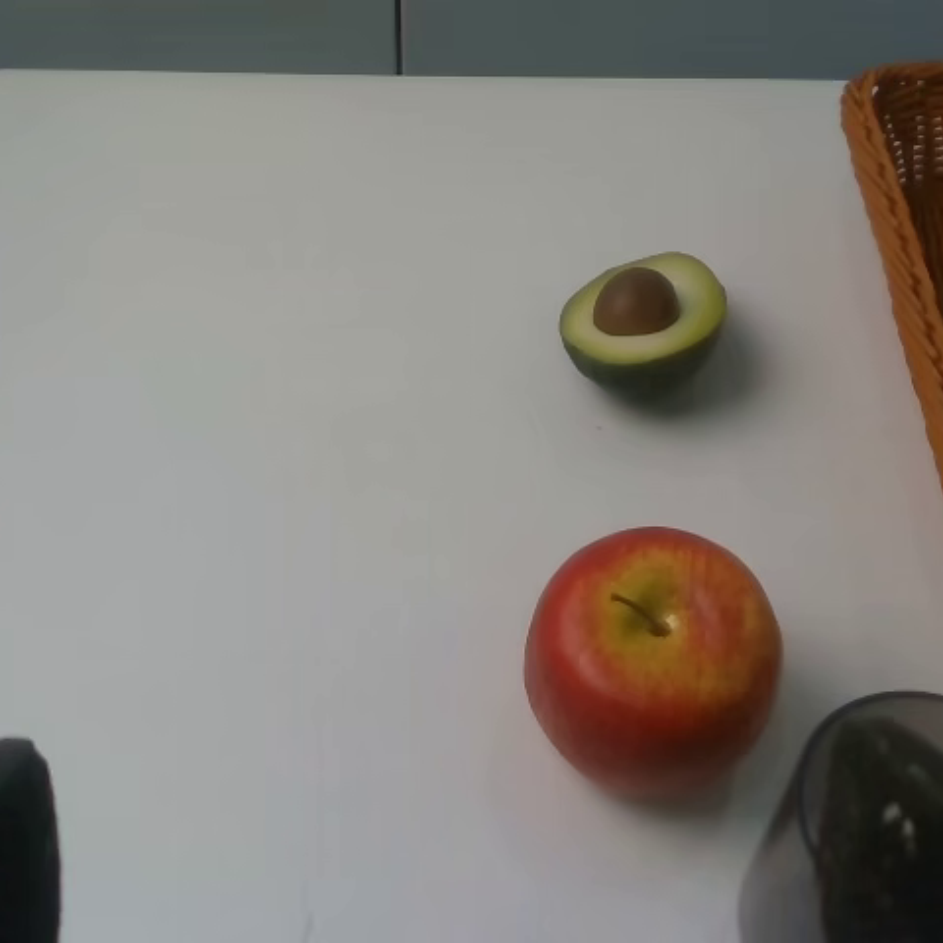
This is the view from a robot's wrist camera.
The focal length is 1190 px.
Planning a pinch grasp on the red apple: how wide is it in cm?
7.6 cm.

Distance from camera: which is greater, the halved avocado or the grey translucent cup?
The halved avocado.

Between the halved avocado @ x=645, y=317 and the red apple @ x=651, y=659, what's the distance in cm?
17.2 cm.

